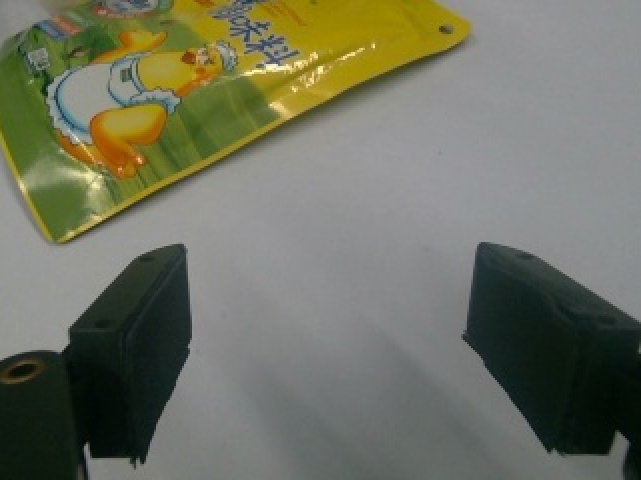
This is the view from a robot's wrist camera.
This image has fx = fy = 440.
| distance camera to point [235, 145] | 6.6 inches |
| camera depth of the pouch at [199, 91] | 6.6 inches |
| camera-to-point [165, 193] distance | 6.5 inches |
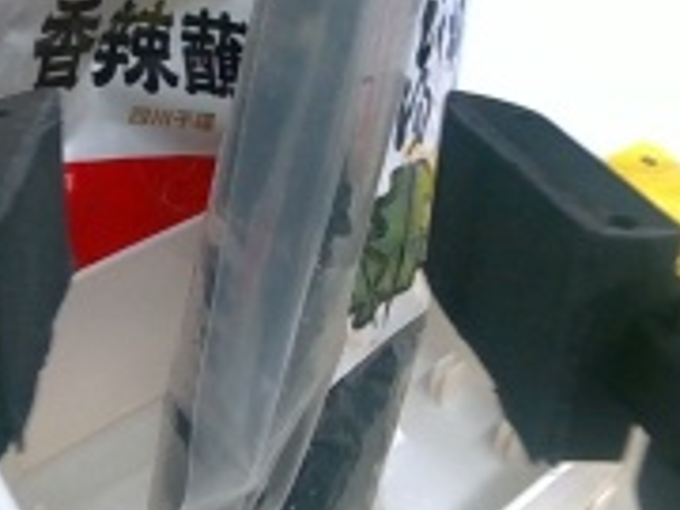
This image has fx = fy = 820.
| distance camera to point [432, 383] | 10.0 inches |
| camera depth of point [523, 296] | 3.6 inches |
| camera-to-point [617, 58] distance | 17.4 inches |
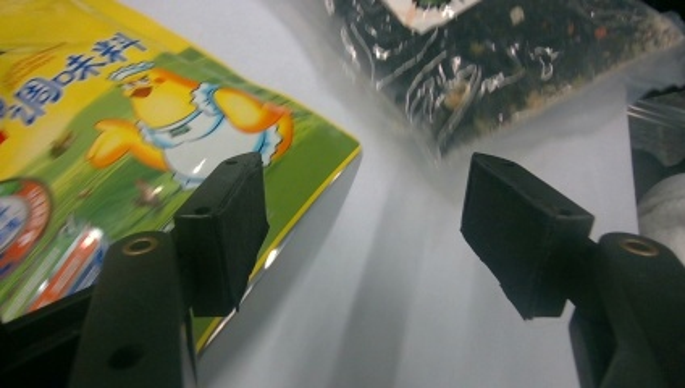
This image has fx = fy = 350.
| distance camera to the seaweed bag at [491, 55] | 6.8 inches |
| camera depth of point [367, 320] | 4.8 inches |
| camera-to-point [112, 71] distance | 5.6 inches |
